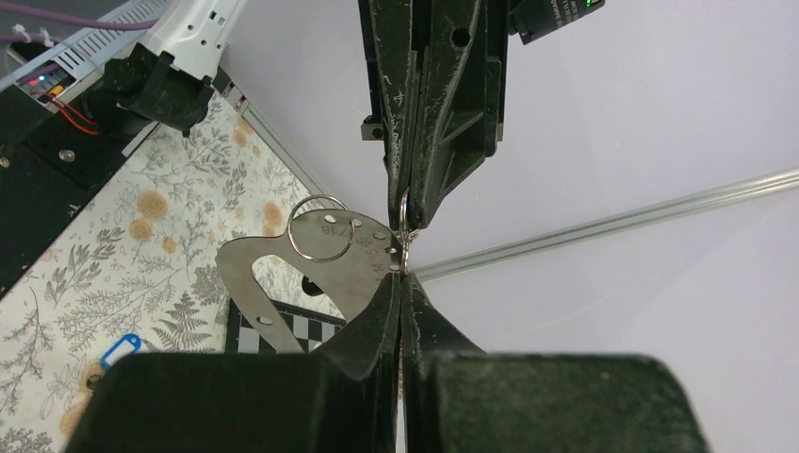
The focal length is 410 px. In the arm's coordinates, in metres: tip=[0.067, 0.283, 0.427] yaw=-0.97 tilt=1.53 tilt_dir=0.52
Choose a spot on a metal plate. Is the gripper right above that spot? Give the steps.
Metal plate: pixel (348, 277)
Going straight down, the gripper lands at: (344, 297)
Offset right in the image: about -0.005 m
Offset up in the image: about 0.006 m
Image right, in the arm's axes = (cos(yaw), sin(yaw)) = (cos(-0.97), sin(-0.97)) = (0.565, -0.825)
Image up, in the arm's axes = (-sin(yaw), cos(yaw)) = (0.825, 0.565)
Move = offset right * image right + offset up * image up = -0.005 * (0.565, -0.825) + 0.006 * (0.825, 0.565) = (0.002, 0.008) m
Goal = tip + move = (0.067, 0.283) + (0.002, 0.008) = (0.069, 0.291) m
Distance to move = sqrt(0.002^2 + 0.008^2) = 0.008 m
Lined up (within 0.02 m)? 0.008 < 0.02, so yes
